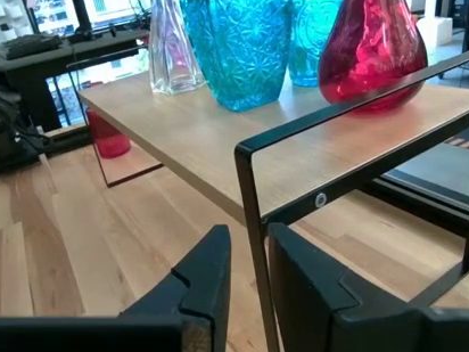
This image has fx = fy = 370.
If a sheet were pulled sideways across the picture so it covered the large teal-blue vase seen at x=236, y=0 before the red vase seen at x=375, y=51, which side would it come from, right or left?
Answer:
Left.
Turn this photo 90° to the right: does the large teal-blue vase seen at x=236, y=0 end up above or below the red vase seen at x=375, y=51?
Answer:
Above.
